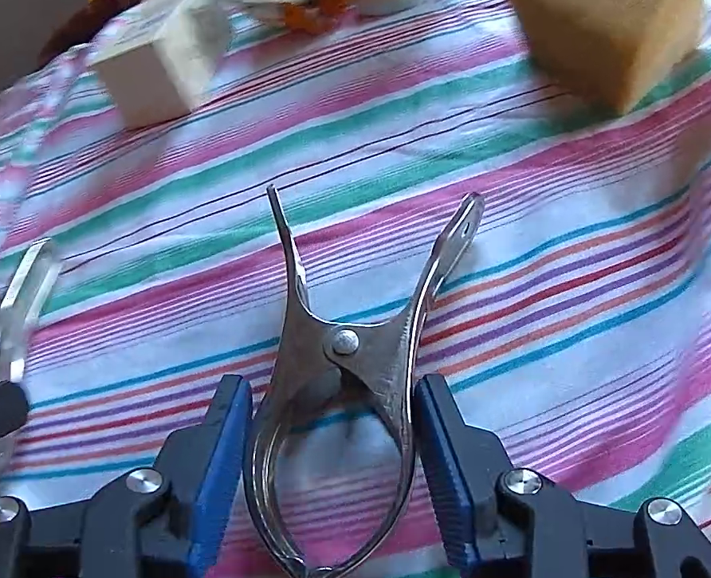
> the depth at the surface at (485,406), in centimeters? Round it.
12 centimeters
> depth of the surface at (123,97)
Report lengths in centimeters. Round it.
24 centimeters
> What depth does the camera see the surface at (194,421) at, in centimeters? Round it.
15 centimeters
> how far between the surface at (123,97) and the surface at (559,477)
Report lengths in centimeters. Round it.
27 centimeters
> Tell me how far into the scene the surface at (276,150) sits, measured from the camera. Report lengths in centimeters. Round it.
21 centimeters
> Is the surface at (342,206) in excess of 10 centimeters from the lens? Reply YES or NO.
YES
